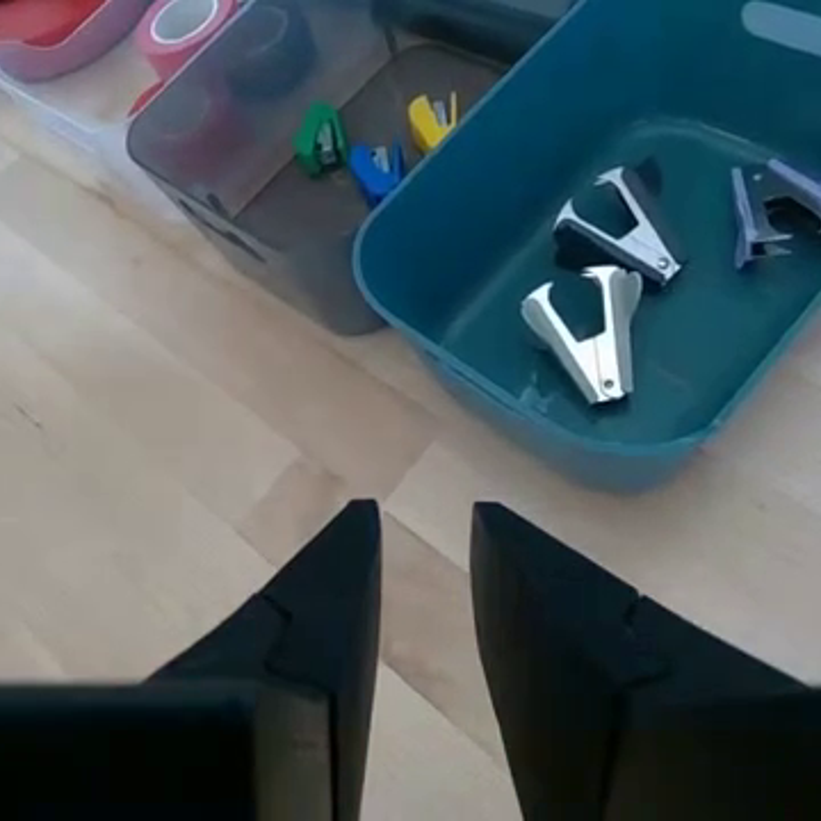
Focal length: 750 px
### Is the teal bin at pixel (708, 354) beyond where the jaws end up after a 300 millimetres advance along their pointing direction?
nope

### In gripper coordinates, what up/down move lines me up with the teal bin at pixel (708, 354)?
down by 30 millimetres

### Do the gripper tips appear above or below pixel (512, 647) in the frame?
above

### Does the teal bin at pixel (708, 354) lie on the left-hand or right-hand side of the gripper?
right

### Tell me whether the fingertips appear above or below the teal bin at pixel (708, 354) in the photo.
below

